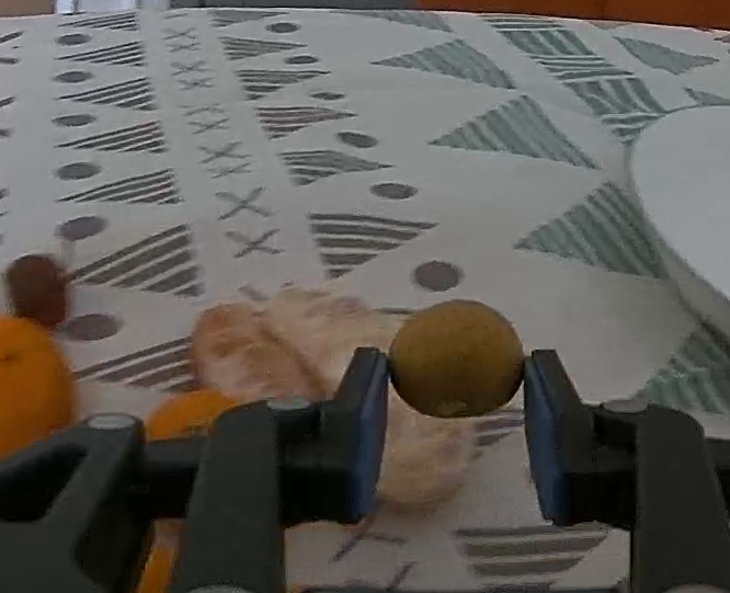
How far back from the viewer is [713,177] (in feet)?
1.142

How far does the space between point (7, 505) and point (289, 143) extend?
0.951 feet

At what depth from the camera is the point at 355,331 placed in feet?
0.829

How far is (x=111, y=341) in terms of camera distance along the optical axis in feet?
0.848

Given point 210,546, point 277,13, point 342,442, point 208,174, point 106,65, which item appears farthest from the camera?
point 277,13

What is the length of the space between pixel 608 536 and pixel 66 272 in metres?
0.198

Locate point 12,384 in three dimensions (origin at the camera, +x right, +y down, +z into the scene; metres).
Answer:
(-0.093, 0.025, 0.201)

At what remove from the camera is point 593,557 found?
214 mm

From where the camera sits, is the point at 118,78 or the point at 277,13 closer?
the point at 118,78

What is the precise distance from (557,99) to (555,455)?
1.156 feet

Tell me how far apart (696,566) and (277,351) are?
187mm

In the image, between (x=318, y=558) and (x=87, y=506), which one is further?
(x=318, y=558)

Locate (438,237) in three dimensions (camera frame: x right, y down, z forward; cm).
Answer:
(2.9, -2.3, 31.9)

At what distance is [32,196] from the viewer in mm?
310

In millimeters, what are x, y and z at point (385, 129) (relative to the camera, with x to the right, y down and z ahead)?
(9, -78, 379)

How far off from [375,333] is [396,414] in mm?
37

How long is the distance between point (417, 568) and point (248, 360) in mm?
76

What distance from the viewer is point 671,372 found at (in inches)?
10.63

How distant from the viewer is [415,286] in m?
0.299

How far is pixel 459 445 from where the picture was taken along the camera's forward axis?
0.723 feet

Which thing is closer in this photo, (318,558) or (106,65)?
(318,558)

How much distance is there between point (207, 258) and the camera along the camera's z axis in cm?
29.3

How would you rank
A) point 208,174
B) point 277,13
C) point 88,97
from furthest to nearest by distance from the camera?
point 277,13 > point 88,97 > point 208,174
